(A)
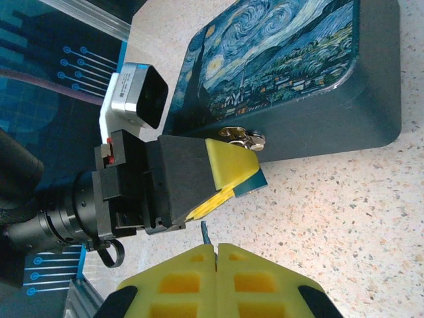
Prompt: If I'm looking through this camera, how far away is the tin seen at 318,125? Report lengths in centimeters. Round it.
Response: 16

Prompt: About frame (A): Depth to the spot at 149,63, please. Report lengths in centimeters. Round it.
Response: 56

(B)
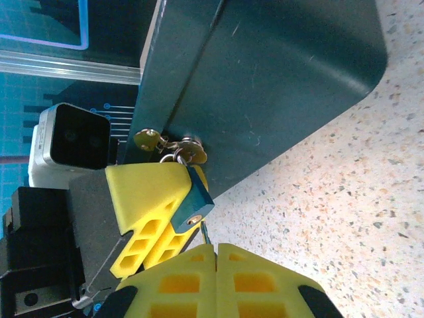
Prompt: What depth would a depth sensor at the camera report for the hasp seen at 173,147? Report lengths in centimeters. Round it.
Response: 13

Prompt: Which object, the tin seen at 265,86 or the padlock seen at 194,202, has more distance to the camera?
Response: padlock

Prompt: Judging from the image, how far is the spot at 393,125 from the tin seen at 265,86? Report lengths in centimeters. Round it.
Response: 7

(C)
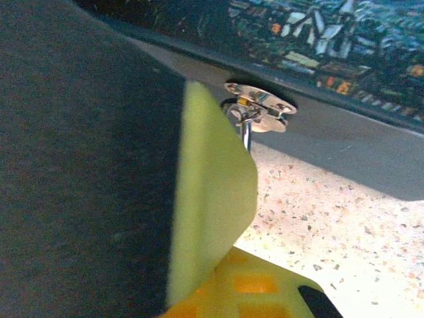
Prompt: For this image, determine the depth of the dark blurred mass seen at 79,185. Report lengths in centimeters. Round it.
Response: 3

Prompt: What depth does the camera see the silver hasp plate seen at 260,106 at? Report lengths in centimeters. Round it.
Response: 9

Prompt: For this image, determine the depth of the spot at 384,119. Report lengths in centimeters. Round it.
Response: 6

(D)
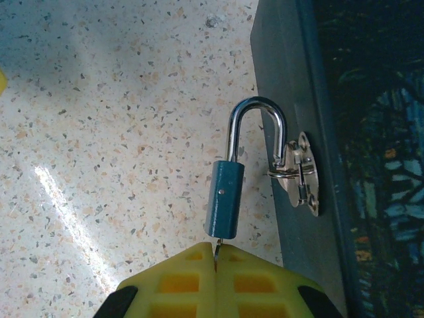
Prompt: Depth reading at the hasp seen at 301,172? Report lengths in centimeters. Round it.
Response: 8

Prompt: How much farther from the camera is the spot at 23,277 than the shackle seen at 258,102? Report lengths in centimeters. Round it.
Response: 5

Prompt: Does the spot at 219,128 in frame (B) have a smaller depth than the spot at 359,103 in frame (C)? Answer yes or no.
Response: No.

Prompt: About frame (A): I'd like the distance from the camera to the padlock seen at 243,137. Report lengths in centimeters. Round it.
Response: 18

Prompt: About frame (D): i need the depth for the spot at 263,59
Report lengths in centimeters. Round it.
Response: 12

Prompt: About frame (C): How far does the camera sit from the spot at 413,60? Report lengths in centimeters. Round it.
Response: 6

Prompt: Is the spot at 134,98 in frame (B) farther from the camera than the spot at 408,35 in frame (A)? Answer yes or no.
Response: Yes.

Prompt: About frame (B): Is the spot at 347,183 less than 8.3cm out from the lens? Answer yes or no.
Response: No.

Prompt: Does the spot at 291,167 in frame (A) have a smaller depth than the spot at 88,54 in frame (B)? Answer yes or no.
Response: Yes.

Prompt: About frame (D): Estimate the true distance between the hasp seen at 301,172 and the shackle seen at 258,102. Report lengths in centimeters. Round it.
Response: 3

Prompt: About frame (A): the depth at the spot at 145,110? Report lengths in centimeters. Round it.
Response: 20

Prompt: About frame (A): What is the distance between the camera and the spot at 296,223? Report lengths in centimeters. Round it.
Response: 22

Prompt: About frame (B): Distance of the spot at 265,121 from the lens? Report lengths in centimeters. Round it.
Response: 12

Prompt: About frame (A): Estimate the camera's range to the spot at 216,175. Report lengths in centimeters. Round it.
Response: 16

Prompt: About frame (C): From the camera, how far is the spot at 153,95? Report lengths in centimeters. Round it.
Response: 4

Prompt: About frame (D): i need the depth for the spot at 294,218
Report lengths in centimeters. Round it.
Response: 10

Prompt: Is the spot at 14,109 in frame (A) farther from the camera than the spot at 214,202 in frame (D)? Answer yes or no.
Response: Yes.

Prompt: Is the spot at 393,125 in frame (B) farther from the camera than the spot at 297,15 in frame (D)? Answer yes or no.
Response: Yes.

